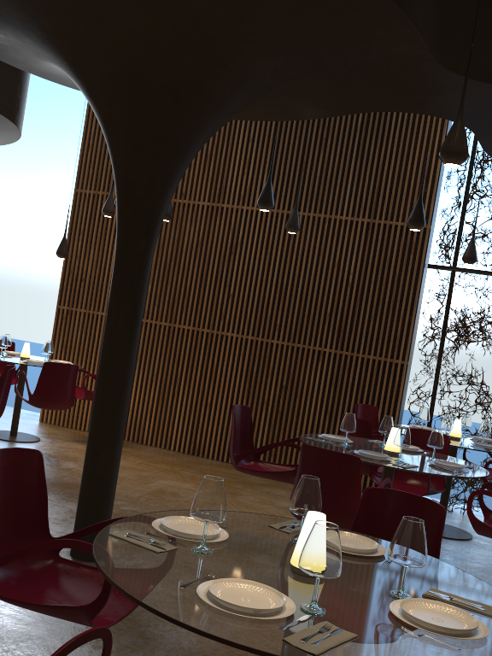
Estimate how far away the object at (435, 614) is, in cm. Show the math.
Edge pixels: (391, 603), (476, 629)
Real span ~ 30.4 cm
Apparent span = sqrt((476 - 391)**2 + (629 - 603)**2) = 89 px
Focal length ~ 760 px
Depth = focal length * real span / apparent span = 760 * 30.4 / 89 = 259.6 cm
